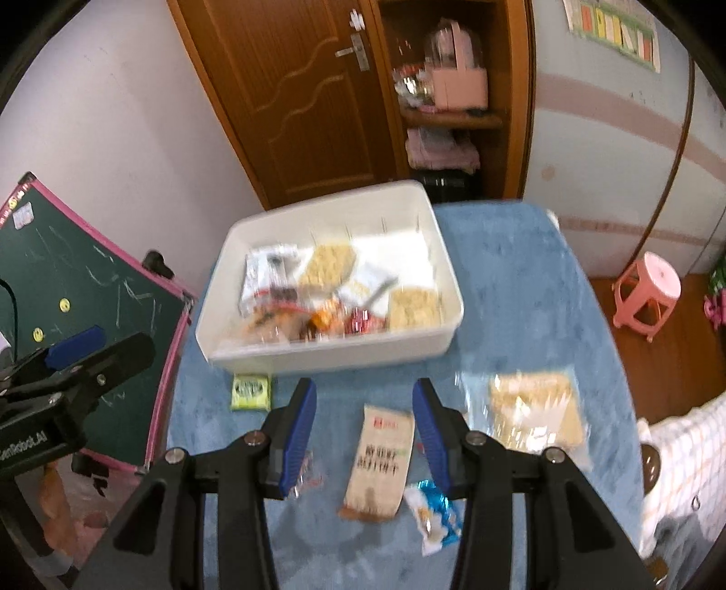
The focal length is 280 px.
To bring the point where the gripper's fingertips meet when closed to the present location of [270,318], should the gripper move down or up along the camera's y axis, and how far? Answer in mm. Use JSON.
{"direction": "up", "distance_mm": 29}

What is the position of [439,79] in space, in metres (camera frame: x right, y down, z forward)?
(0.230, -0.710, 0.600)

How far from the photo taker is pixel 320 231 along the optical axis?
0.448m

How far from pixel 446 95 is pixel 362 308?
0.771 meters

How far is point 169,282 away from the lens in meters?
0.634

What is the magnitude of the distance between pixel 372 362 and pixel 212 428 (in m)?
0.249

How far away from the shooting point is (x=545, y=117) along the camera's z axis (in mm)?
510

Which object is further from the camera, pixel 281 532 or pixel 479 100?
pixel 479 100

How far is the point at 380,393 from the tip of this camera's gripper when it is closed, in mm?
195

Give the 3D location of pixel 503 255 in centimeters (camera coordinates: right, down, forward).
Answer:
(21.6, -8.9, 38.5)

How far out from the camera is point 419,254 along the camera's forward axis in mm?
418

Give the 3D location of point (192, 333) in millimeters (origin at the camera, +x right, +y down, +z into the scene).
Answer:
(-310, 38, 433)

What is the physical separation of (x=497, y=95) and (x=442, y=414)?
0.902 metres

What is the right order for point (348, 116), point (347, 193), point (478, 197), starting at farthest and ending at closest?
1. point (347, 193)
2. point (348, 116)
3. point (478, 197)

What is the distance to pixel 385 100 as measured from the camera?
1.040m

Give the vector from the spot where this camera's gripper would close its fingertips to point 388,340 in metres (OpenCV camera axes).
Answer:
(0.023, -0.010, 0.138)

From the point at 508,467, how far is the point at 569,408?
9.75 inches

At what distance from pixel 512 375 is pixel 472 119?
759mm

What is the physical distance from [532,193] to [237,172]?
57.95 inches

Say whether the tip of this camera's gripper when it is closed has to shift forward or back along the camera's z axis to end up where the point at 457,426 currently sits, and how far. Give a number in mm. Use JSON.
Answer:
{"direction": "back", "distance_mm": 44}

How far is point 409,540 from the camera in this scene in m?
0.216

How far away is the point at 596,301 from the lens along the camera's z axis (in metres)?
0.306

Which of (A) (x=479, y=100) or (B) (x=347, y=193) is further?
(B) (x=347, y=193)

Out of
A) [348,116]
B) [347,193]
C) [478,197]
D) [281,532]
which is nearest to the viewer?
[281,532]

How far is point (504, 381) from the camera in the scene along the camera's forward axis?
0.872ft

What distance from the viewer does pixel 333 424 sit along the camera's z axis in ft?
1.001

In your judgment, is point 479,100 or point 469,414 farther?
point 479,100
